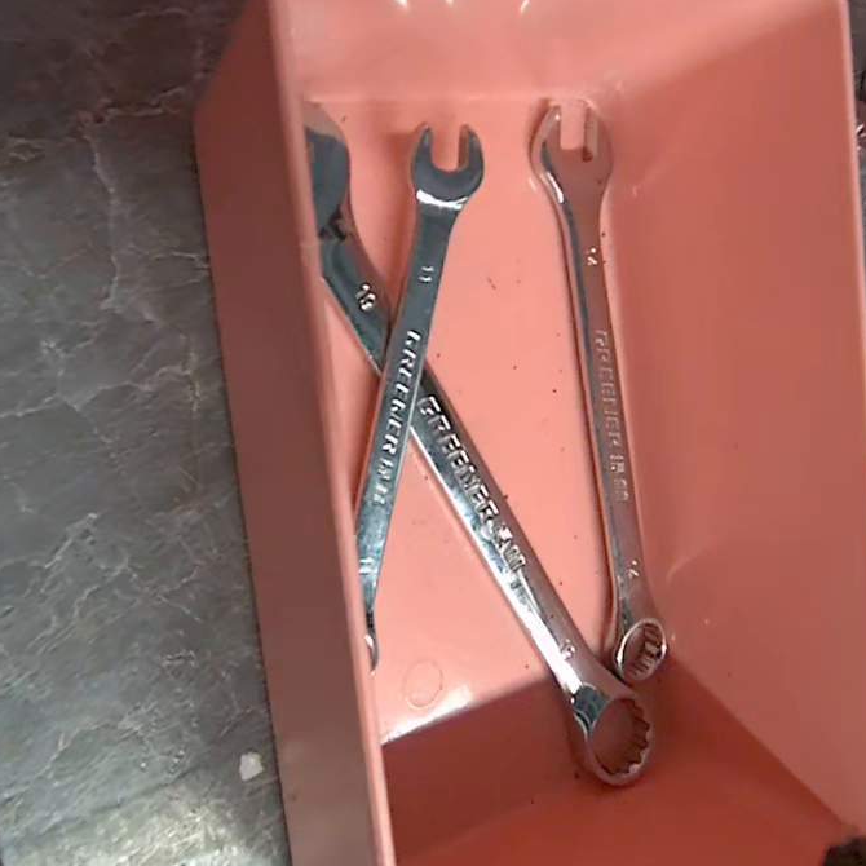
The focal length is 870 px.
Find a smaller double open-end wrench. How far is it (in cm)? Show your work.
Location: (575, 171)
Edge pixels: (573, 148), (652, 673)
Span in pixels = √((652 − 573)² + (673 − 148)²) = 531 px
Physical span ≈ 16.7 cm
Depth = focal length × physical span / span in pixels = 870 × 16.7 / 531 = 27.4 cm
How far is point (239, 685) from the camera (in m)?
0.236
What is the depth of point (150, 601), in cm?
22.5
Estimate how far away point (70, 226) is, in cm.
21.3
